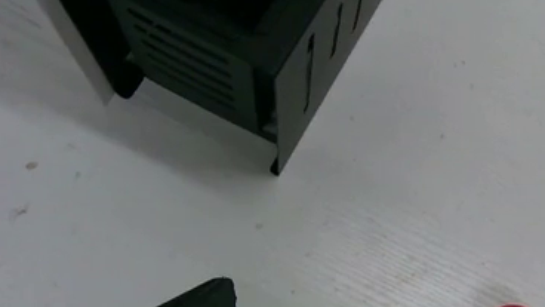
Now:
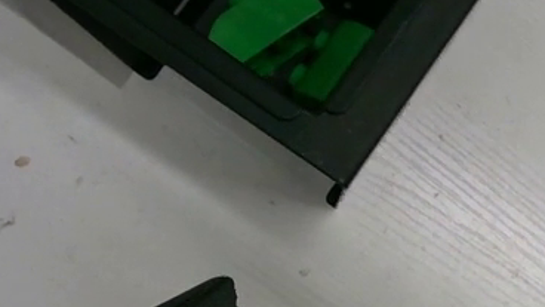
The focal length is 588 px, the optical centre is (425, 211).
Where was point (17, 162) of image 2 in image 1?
[27, 166]
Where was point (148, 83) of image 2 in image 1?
[127, 102]
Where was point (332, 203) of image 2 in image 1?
[275, 173]
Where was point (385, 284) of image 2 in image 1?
[323, 227]
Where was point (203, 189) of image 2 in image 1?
[174, 172]
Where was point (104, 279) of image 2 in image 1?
[101, 246]
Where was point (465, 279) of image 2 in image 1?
[385, 218]
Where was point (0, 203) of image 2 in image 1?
[15, 198]
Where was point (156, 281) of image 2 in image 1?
[142, 243]
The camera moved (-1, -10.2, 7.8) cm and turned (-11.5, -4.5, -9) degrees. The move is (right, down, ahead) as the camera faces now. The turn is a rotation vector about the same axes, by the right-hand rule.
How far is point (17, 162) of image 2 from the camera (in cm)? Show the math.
Same point in image 1: (27, 166)
Lens distortion: too large to triangulate
Depth ≈ 25.0 cm
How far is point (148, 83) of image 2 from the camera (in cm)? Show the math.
Same point in image 1: (127, 102)
Lens distortion: small
Corrected for the turn = (127, 102) rotated by (11.5, 4.5, 9) degrees = (196, -64)
Shift in y = -64 − 83 = -147 px
Pixels from centre = -64 − 211 = -275 px
Depth = (focal length × move down − pixels from centre × move ahead) ÷ shift = (588 × (-10.2) − (-275) × 7.8) ÷ (-147) = (-5997.6 − (-2145)) ÷ (-147) = -3852.6 ÷ (-147) = 26.2 cm
